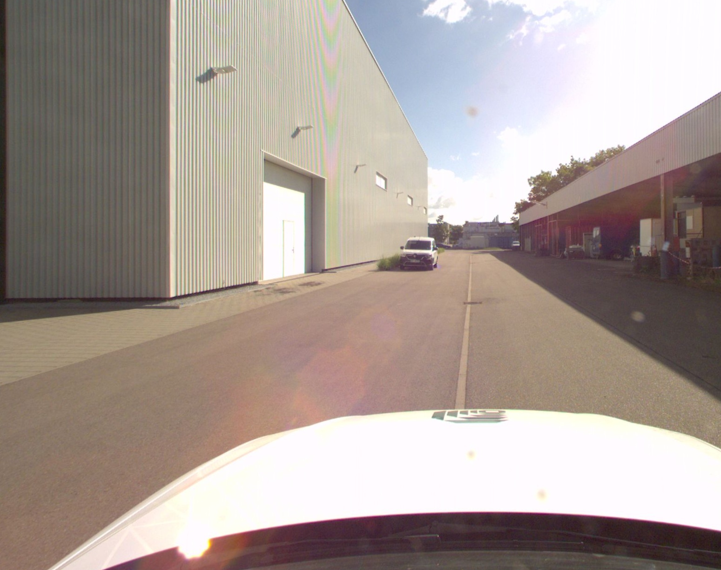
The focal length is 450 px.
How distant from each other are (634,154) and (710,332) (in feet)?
48.7

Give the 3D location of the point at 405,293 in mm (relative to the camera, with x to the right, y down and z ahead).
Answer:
(1486, 235, 14050)

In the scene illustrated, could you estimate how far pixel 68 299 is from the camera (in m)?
12.6

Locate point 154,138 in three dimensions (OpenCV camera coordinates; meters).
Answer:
(-4.55, -3.39, 11.43)

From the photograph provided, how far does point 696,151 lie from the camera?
1229 cm

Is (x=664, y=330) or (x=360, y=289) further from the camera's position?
(x=360, y=289)

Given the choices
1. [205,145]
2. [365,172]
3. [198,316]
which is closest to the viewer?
[198,316]

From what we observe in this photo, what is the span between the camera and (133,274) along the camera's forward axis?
38.8 ft

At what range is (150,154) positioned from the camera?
1151 centimetres

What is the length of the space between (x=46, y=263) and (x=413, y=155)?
144ft

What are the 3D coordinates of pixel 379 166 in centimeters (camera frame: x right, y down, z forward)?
(159, -877, 3364)

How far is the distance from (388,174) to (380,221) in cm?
515

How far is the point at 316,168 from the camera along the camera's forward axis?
2065cm

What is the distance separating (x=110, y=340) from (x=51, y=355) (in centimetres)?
96

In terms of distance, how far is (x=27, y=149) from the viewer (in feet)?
40.1

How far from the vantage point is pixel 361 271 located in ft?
75.7

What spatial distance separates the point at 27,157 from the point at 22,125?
739mm

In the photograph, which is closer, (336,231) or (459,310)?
(459,310)

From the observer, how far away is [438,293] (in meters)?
13.7

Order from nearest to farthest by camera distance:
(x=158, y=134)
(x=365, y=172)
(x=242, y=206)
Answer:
(x=158, y=134) < (x=242, y=206) < (x=365, y=172)

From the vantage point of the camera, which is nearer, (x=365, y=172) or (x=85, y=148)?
(x=85, y=148)

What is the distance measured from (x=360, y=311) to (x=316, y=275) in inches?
414

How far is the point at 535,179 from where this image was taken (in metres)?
73.4
